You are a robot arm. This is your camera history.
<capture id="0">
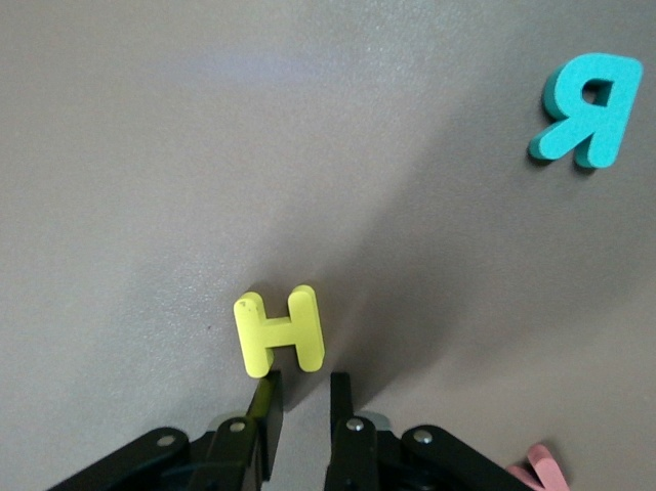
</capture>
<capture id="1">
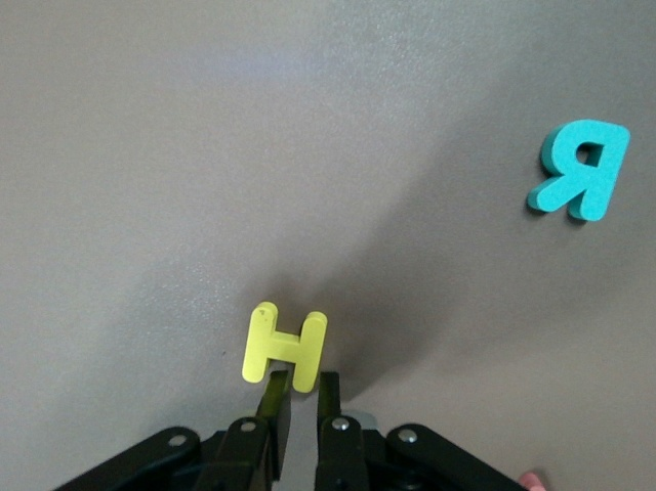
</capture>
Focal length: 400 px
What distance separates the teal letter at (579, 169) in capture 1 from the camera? The depth is 140 millimeters.
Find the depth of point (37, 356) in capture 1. 167 millimeters or so.
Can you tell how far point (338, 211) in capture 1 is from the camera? It's 153 millimeters away.
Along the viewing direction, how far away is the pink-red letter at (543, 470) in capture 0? 151 millimeters or so.
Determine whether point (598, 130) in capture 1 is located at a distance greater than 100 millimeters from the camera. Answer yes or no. yes
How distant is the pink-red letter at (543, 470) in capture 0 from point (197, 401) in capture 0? Somewhere around 139 millimeters.
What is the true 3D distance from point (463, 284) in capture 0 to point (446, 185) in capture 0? Roughly 37 millimeters.
